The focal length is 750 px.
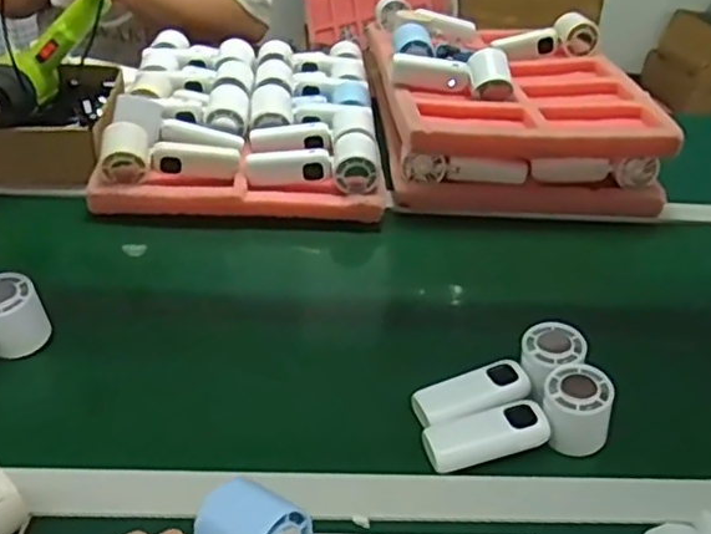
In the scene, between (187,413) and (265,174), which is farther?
(265,174)

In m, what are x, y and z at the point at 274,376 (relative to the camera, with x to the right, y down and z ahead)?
(-0.072, 0.097, 0.666)

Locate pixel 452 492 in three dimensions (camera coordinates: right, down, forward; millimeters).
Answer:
(74, 172, 567)

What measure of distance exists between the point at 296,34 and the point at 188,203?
1.903m

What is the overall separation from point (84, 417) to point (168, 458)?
0.081 metres

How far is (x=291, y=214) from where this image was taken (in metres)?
0.850

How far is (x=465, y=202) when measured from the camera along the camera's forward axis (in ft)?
2.978

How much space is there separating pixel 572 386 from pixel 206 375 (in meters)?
0.318

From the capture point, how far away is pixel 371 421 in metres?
0.634

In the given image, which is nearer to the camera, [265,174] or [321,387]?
[321,387]

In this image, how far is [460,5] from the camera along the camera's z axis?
2432 mm

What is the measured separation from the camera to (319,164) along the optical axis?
86.2 centimetres

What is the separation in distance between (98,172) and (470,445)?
0.511m

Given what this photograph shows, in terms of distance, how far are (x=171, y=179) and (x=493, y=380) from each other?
445 millimetres

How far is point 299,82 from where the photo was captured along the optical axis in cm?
101.5

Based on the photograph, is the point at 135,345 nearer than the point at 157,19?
Yes

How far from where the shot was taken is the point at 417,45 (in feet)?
3.128

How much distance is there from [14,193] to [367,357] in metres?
0.494

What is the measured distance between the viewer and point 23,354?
64.7 cm

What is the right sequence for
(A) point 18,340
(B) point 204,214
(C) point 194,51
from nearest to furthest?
(A) point 18,340, (B) point 204,214, (C) point 194,51

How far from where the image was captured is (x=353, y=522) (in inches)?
20.91

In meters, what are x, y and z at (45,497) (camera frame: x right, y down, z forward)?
(-0.218, 0.162, 0.529)

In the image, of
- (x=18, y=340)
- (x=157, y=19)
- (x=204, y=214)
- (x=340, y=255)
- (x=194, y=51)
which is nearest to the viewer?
(x=18, y=340)
